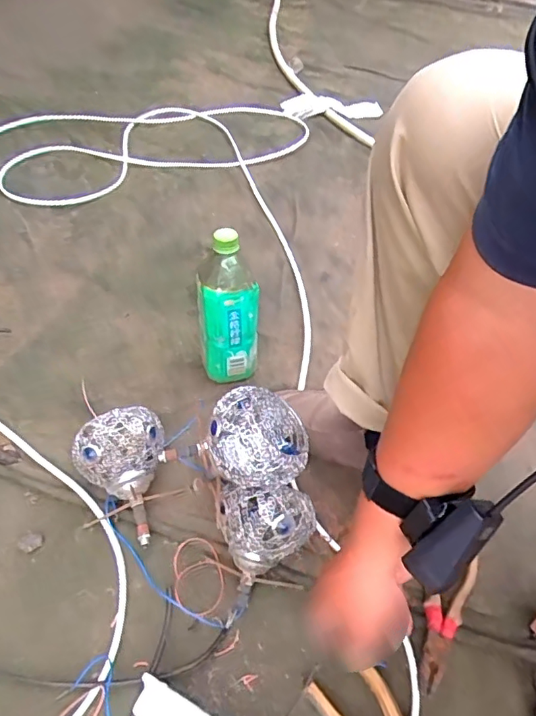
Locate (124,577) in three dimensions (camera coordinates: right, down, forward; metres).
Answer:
(-0.157, 0.240, 0.570)

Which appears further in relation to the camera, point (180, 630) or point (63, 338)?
point (63, 338)

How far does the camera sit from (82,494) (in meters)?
0.623

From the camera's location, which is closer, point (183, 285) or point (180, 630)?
point (180, 630)

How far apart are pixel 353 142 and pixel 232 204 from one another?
0.398m

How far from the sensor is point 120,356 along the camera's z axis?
777mm

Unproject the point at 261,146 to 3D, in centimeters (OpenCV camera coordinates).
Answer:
(-1.6, -49.6, 122.2)

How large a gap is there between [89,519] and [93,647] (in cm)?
13.8

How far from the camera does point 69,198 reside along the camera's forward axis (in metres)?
1.083

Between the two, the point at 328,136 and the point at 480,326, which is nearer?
the point at 480,326

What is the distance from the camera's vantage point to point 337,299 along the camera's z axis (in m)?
0.928

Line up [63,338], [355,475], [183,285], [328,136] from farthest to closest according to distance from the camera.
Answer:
[328,136] → [183,285] → [63,338] → [355,475]

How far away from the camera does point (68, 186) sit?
110.8 centimetres

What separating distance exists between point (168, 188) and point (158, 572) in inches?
30.93

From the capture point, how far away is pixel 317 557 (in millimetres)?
601

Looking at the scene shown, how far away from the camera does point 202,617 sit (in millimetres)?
547

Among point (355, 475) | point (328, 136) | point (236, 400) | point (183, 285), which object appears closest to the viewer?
point (236, 400)

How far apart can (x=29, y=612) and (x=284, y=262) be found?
2.163ft

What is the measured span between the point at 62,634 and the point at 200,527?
0.174m

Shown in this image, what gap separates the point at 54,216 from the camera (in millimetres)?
1022

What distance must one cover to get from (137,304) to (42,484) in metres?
0.353

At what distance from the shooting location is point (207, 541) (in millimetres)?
603

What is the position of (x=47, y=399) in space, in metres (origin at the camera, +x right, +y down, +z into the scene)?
(-0.303, 0.057, 0.714)
